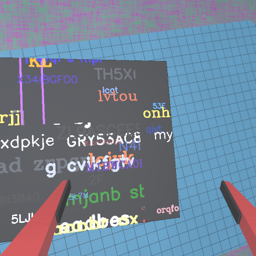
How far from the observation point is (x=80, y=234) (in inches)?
11.31

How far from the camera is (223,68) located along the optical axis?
1.175 ft

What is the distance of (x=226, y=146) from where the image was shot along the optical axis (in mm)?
344

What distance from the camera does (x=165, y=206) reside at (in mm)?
221

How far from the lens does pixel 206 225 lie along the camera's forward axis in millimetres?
323

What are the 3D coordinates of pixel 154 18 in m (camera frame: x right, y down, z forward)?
(0.038, -0.155, 0.343)

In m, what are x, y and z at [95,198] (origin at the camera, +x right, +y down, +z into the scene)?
(-0.029, 0.061, 0.208)

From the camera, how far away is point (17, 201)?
195mm

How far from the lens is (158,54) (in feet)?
1.11

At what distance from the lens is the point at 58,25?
0.31 metres

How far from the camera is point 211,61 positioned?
0.35 metres
